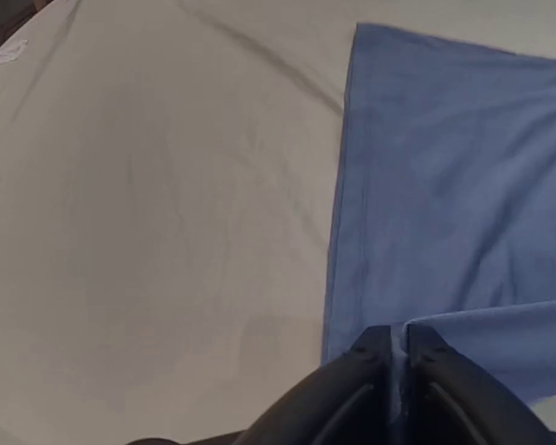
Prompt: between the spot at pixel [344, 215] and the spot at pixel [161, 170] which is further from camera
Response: Of the spot at pixel [344, 215] and the spot at pixel [161, 170], the camera is farther from the spot at pixel [161, 170].

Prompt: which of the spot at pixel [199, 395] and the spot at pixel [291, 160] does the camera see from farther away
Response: Out of the spot at pixel [199, 395] and the spot at pixel [291, 160], the one further from the camera is the spot at pixel [291, 160].

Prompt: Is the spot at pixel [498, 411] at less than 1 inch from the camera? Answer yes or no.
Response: no

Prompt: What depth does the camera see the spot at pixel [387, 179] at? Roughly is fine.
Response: As far as I can tell, the spot at pixel [387, 179] is 11 inches from the camera.

